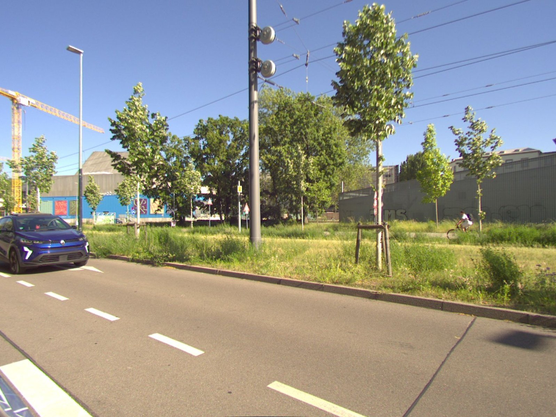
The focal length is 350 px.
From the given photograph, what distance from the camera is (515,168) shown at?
31.8 meters

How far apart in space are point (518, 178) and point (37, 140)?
37.8 metres

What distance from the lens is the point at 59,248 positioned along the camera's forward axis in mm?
9812

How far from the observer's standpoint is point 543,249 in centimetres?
1135

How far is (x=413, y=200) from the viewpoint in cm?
3816

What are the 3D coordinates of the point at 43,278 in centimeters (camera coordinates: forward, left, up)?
(835, 575, -167)

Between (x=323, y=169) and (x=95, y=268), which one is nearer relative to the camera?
(x=95, y=268)

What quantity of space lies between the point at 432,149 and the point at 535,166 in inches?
355

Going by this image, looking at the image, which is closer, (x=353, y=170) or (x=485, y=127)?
(x=485, y=127)

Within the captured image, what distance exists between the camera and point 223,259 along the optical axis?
9.29 metres

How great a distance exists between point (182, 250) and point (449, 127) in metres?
13.3

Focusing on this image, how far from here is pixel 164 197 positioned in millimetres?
48957

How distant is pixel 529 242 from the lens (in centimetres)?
1280

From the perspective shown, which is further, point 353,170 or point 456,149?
point 353,170

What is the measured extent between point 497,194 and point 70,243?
3496cm

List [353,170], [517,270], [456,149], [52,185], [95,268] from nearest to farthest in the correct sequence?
[517,270]
[95,268]
[456,149]
[52,185]
[353,170]

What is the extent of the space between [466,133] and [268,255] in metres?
12.1

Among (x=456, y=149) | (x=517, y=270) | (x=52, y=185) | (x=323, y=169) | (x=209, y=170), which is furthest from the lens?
(x=209, y=170)

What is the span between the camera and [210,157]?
49.9m

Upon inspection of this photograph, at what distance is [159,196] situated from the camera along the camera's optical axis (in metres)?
49.2

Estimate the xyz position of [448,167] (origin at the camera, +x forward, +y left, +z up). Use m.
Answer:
(29.66, -14.34, 3.36)

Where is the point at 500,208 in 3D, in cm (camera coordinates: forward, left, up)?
(3263, -2050, 1)

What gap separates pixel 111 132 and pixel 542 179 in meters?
34.0
